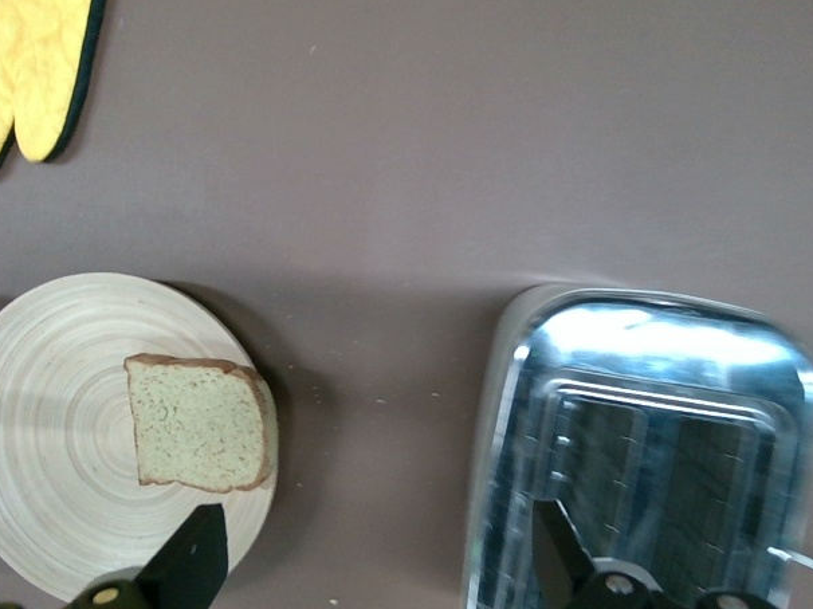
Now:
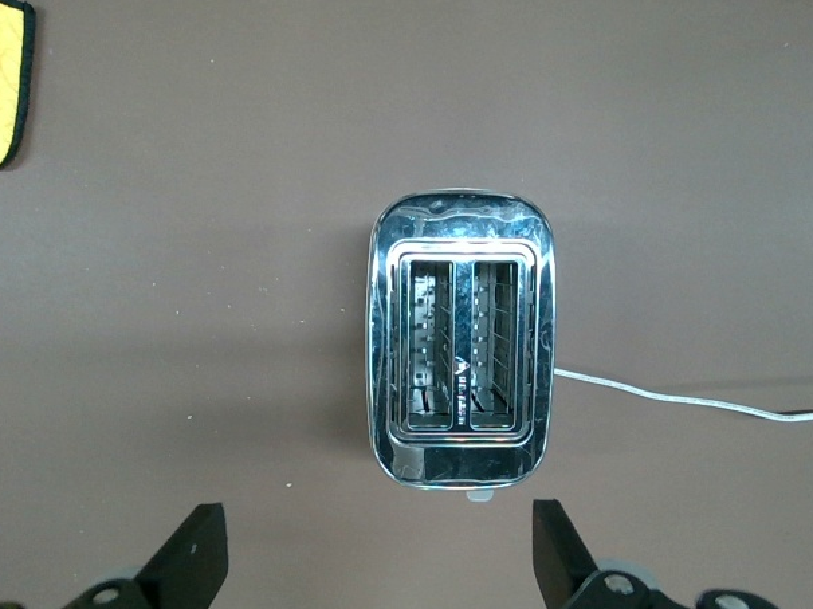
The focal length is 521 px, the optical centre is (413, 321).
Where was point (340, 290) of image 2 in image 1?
[435, 368]
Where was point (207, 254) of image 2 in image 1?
[272, 297]
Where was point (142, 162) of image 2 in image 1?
[210, 171]
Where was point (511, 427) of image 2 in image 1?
out of view
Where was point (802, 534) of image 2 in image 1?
out of view
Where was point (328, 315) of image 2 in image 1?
[414, 399]
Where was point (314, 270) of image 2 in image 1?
[405, 337]
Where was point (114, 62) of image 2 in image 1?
[193, 41]
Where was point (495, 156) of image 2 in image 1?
[679, 215]
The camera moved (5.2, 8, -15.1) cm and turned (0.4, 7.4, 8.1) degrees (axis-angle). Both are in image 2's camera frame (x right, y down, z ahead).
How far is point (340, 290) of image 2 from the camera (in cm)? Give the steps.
Match in image 1: (435, 368)
Lens distortion: small
Without the rotation = (435, 368) rotated by (-0.4, -7.4, -8.1) degrees = (374, 373)
Disparity in y = 373 - 290 = 83 px
Pixels from centre = 373 - 321 = 52 px
Depth = (focal length * move down - pixels from centre * move ahead) / disparity = (521 * 8 - 52 * (-15.1)) / 83 = (4168 - (-785.2)) / 83 = 4953.2 / 83 = 59.7 cm
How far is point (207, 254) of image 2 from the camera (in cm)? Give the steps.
Match in image 1: (272, 297)
Lens distortion: small
Without the rotation = (272, 297) rotated by (-0.4, -7.4, -8.1) degrees = (195, 326)
Disparity in y = 326 - 254 = 72 px
Pixels from centre = 326 - 321 = 5 px
Depth = (focal length * move down - pixels from centre * move ahead) / disparity = (521 * 8 - 5 * (-15.1)) / 72 = (4168 - (-75.5)) / 72 = 4243.5 / 72 = 58.9 cm
